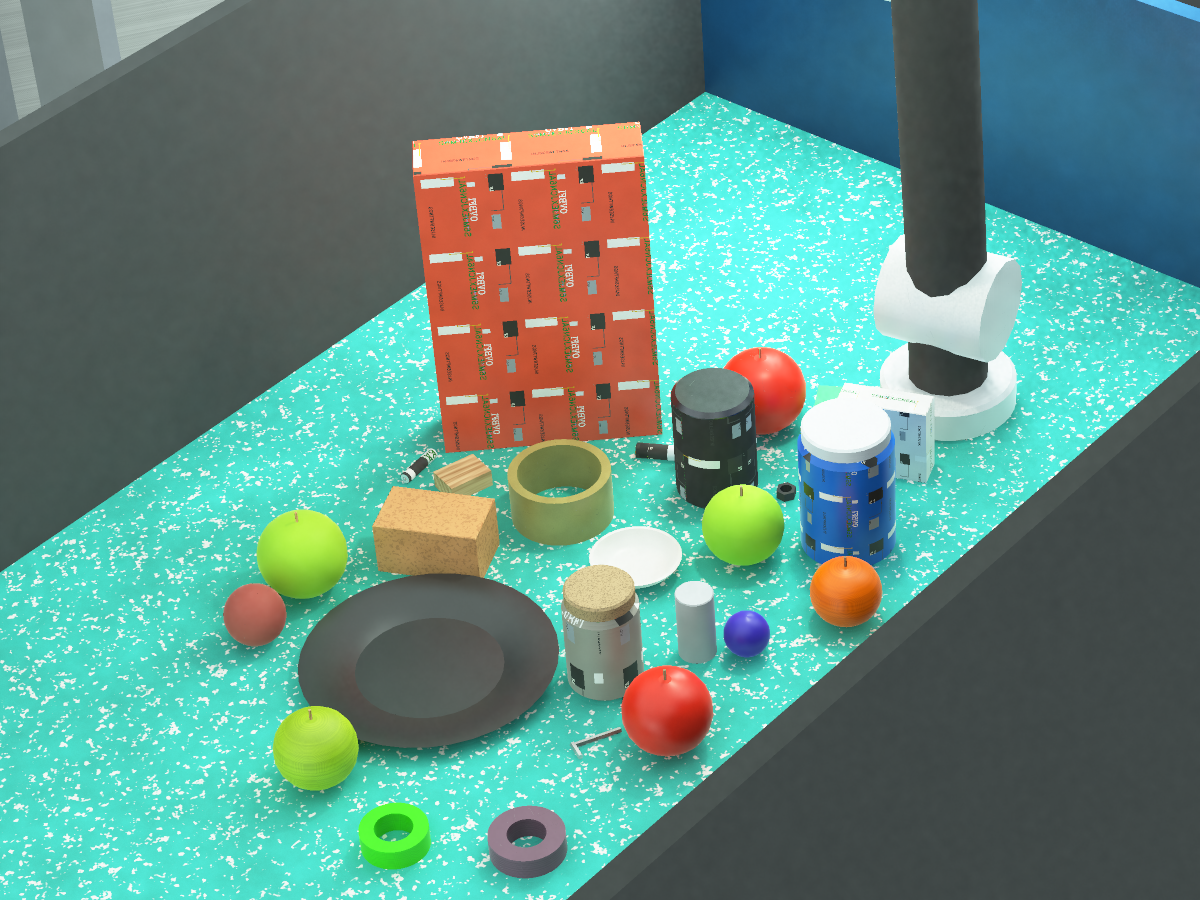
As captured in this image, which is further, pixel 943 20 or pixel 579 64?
pixel 579 64

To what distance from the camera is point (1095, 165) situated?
10.451ft

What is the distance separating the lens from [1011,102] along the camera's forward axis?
3.218 meters

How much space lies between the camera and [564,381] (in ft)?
9.853

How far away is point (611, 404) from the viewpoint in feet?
9.915

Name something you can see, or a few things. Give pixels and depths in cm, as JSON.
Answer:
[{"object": "box", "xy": [539, 285], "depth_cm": 293.6}]

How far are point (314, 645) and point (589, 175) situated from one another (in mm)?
472

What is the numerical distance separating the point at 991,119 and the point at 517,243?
59.0 cm

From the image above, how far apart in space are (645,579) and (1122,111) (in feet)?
2.221

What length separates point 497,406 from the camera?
3.016 m

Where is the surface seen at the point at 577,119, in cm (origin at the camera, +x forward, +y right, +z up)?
(335.9, -2.3, 33.7)

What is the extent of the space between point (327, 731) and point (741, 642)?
1.187ft

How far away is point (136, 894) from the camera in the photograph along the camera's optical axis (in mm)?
2619

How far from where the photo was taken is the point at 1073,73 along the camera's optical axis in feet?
10.313

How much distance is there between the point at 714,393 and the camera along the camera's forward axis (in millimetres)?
2909

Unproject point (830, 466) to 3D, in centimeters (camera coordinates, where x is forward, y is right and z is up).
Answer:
(280.6, 19.7, -1.4)

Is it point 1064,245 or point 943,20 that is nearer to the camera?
point 943,20

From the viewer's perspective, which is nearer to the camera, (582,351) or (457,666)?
(457,666)
